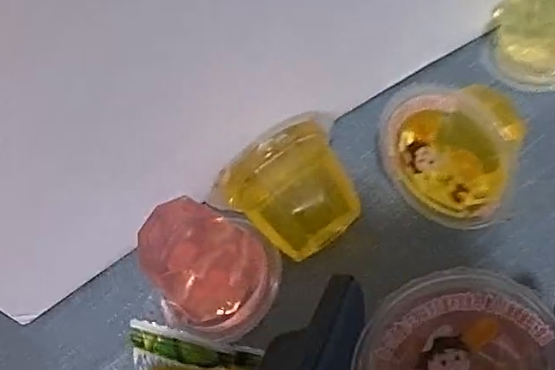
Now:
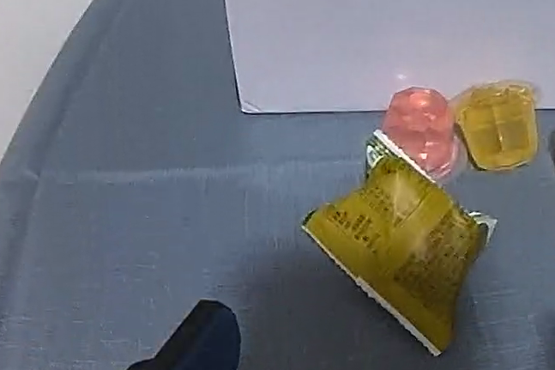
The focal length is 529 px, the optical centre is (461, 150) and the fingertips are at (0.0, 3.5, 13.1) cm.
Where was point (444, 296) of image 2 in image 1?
out of view
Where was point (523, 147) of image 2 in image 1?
[340, 199]
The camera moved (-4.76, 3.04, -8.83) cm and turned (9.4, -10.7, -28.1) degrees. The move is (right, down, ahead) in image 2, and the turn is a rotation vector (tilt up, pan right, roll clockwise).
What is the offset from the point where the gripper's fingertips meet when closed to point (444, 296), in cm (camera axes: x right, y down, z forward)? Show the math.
In image 1: out of view, so can't triangulate
Estimated depth ≈ 18.9 cm
Right of the camera ≈ -0.6 cm
Down from the camera ≈ 5.4 cm
Offset = (right, down, depth) − fingertips = (-0.6, 5.4, 18.9) − (0.0, 3.5, 13.1) = (-0.6, 1.9, 5.8) cm
Would closing now pinch that exact spot? no
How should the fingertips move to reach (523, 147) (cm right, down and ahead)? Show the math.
In image 1: (340, 199)
Lens distortion: small
Corrected for the turn = (340, 199) rotated by (-9.4, 10.7, 28.1) degrees = (406, 243)
Parallax in x = 406 − 523 = -117 px
Pixels from centre = 406 − 461 = -55 px
Depth = (focal length × move right − pixels from centre × move ahead) ÷ parallax = (529 × (-4.76) − (-55) × (-8.83)) ÷ (-117) = (-2518.04 − 485.65) ÷ (-117) = -3003.69 ÷ (-117) = 25.7 cm
Right of the camera = (x − centre x) × depth ÷ focal length = (523 − 461) × 25.7 ÷ 529 = 3.0 cm
Down from the camera = (y − centre y) × depth ÷ focal length = (147 − 150) × 25.7 ÷ 529 = -0.1 cm
Offset = (right, down, depth) − fingertips = (3.0, -0.1, 25.7) − (0.0, 3.5, 13.1) = (3.0, -3.6, 12.6) cm
Would closing now pinch that exact spot? no
